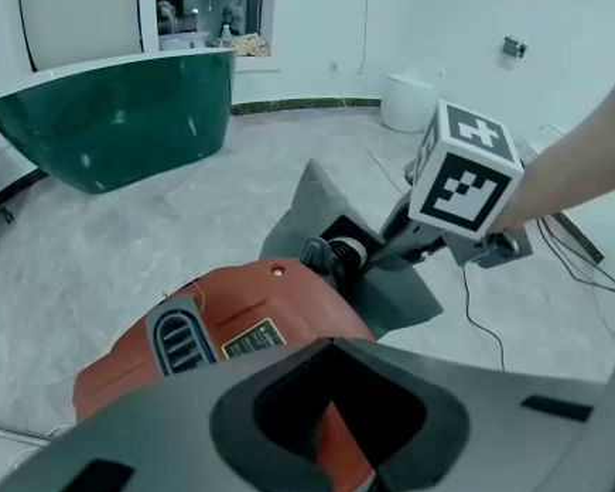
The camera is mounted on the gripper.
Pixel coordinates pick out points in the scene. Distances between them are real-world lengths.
- How much distance lies between the spot at pixel (345, 127) and the spot at pixel (273, 103), point to point? A rough figure will do.
- 0.6 meters.
- I'm wondering how far the spot at pixel (354, 163) is from the spot at pixel (337, 48). A rough figure will do.
- 1.2 meters.
- I want to know how far the spot at pixel (345, 127) is from the camera. A rough figure will do.
- 1.5 meters.
- Say whether the spot at pixel (434, 159) sits closer to the lens than the spot at pixel (273, 103) does.
- Yes.
- Looking at this photo, what's the depth of the spot at pixel (258, 113)? A rough figure will do.
- 1.5 meters.
- Is the distance from the camera to the spot at pixel (167, 160) greater than the distance to the spot at pixel (354, 163)?
- No.
- Find the depth of the spot at pixel (337, 48). A rough figure will do.
- 1.4 meters.
- How far does the spot at pixel (258, 113) sit from the spot at pixel (167, 160)? A rough figure will do.
- 0.9 meters.
